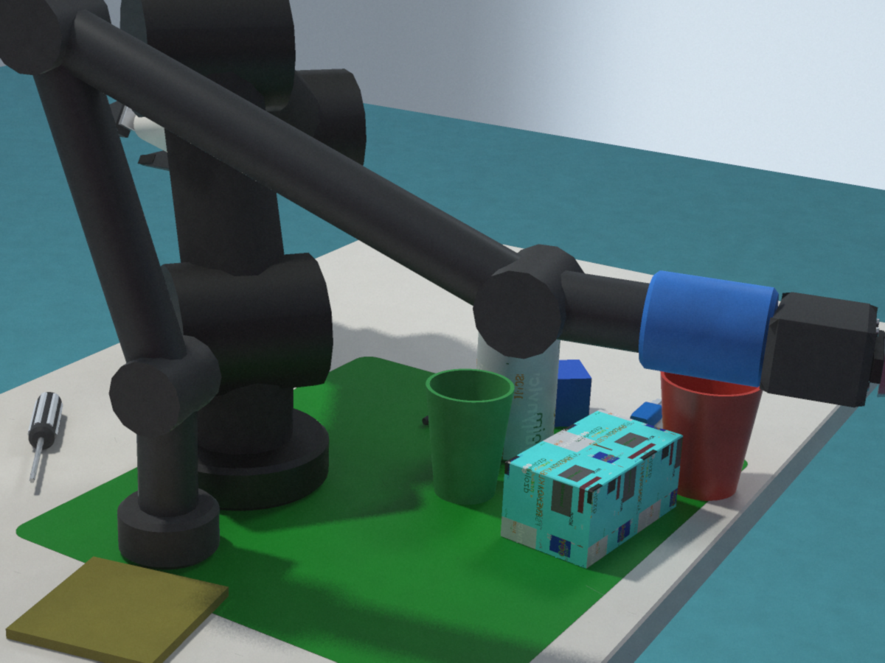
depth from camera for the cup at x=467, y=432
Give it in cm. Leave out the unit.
117.0
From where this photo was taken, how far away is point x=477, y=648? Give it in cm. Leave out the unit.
100.7
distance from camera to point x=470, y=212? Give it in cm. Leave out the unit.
502.4
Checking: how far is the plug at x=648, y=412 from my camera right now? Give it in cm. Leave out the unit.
134.7
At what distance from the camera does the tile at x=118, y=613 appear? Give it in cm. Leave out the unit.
101.5
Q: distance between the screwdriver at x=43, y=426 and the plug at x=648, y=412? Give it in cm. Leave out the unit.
50.3
